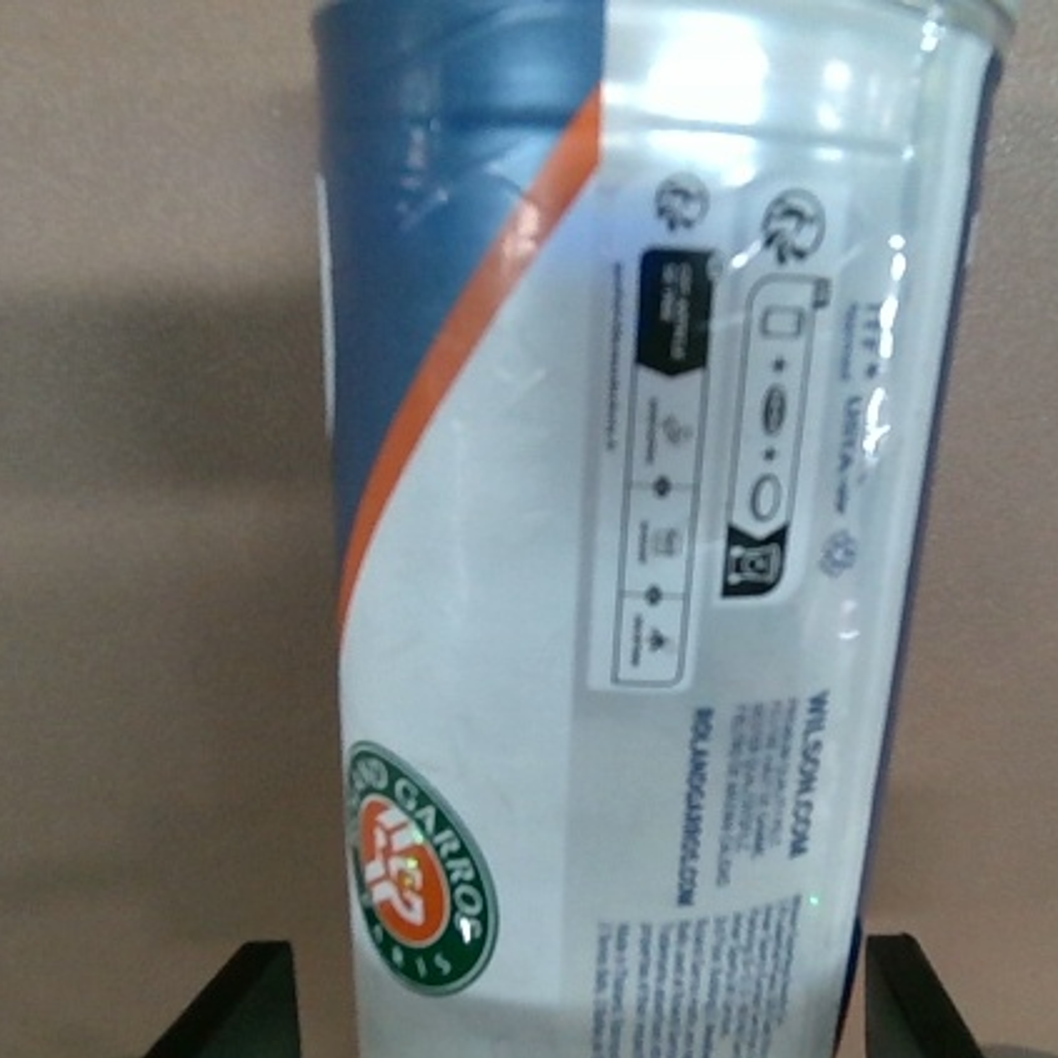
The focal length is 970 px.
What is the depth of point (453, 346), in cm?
8.5
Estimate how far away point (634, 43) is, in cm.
7.5
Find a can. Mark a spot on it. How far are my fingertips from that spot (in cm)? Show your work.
Where the fingertips would meet: at (582, 956), depth ≈ 16.4 cm
Can: at (649, 238), depth ≈ 7.9 cm
Forward = object depth - fingertip depth = 7.9 - 16.4 = -8.5 cm
Right of the fingertips ≈ 1.1 cm
Down from the fingertips ≈ -9.0 cm
Total distance = sqrt(forward^2 + right^2 + down^2) = sqrt((-8.5)^2 + 1.1^2 + (-9.0)^2) = 12.4 cm
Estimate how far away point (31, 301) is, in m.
0.145
